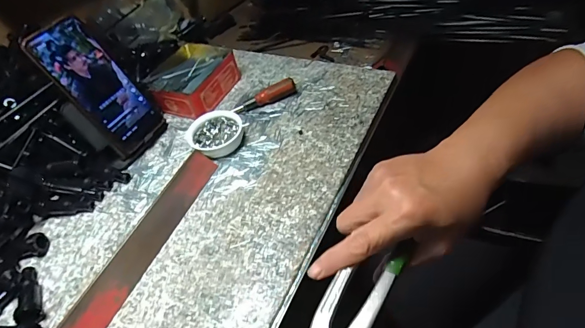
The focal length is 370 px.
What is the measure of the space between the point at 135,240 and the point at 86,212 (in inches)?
4.26

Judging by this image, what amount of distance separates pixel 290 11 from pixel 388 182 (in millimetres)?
555

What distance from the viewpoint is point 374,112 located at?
0.513 metres

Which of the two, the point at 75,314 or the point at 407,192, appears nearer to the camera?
the point at 407,192

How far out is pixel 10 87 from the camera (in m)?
0.541

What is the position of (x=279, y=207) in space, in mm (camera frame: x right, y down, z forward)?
(-15, 50, 428)

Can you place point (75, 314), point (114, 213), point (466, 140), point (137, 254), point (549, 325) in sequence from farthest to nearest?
1. point (114, 213)
2. point (137, 254)
3. point (75, 314)
4. point (466, 140)
5. point (549, 325)

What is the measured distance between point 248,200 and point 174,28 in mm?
525

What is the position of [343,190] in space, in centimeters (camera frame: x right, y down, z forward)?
(6.0, 3.1, 43.4)

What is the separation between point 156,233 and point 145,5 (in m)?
0.580

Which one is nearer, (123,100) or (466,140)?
(466,140)

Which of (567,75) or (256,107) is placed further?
(256,107)

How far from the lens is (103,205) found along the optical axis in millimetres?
475

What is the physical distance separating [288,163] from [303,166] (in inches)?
0.83

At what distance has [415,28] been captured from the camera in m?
0.623

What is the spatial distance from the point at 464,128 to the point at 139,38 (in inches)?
24.84

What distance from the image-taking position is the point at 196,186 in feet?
1.522

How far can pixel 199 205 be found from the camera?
450 millimetres

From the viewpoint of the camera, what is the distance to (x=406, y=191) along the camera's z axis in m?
0.258

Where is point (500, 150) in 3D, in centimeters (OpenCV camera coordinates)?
(15.5, -1.0, 27.4)

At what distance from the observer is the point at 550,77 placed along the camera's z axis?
32.4 centimetres

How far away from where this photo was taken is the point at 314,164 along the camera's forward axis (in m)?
0.463

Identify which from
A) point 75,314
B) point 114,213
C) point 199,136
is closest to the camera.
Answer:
point 75,314
